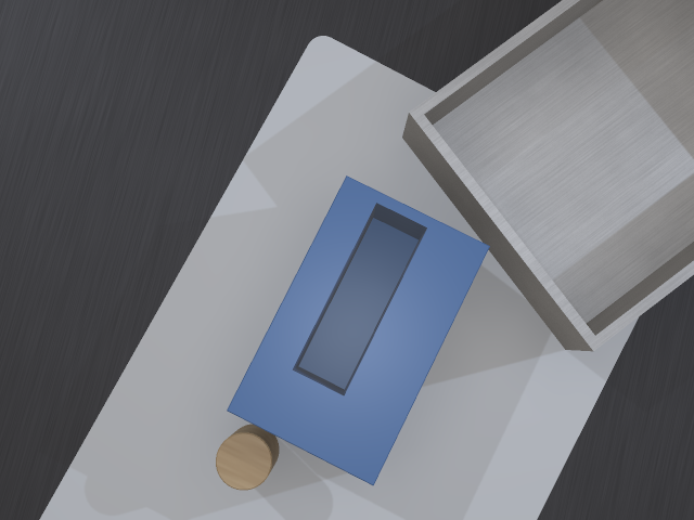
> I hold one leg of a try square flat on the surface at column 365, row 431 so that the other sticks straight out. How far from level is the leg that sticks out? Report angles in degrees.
90°
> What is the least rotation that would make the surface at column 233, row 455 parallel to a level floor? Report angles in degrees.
0°
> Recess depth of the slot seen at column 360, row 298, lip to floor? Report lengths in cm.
4.6 cm
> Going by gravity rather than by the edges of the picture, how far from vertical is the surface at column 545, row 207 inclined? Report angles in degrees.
90°
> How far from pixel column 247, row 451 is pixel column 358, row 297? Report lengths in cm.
9.9 cm
